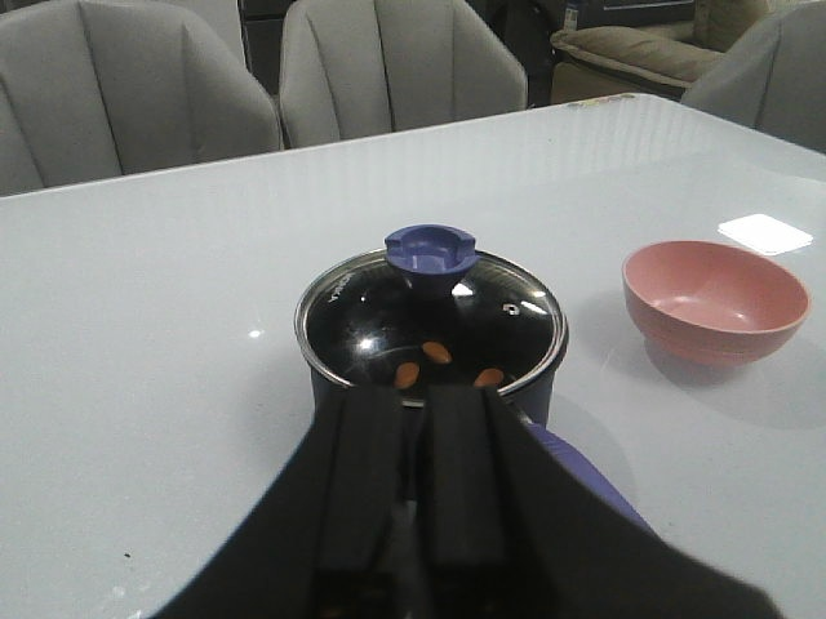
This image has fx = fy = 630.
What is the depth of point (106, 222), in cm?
71.8
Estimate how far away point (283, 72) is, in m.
1.098
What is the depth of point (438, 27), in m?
1.221
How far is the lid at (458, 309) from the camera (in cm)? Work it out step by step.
Real span ~ 16.8 cm
Edge pixels: (297, 332), (553, 297)
Span in pixels = sqrt((553 - 297)**2 + (332 - 297)**2) = 258 px
Depth = focal length * real span / span in pixels = 630 * 16.8 / 258 = 41.0 cm
